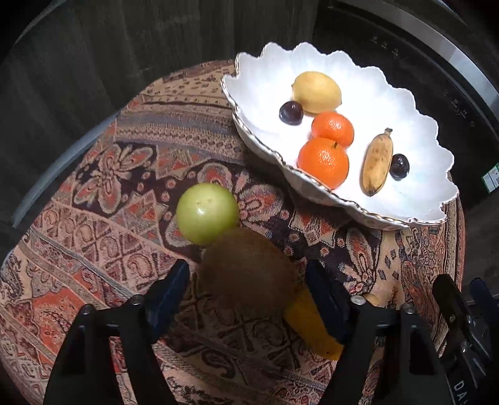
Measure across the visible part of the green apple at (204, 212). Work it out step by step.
Real size ≈ 4.6 cm
Endpoints: (178, 229), (232, 195)
Apparent size = √((232 - 178)² + (229 - 195)²) = 64 px
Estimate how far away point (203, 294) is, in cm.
13.5
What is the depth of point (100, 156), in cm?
18.7
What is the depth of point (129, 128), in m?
0.205
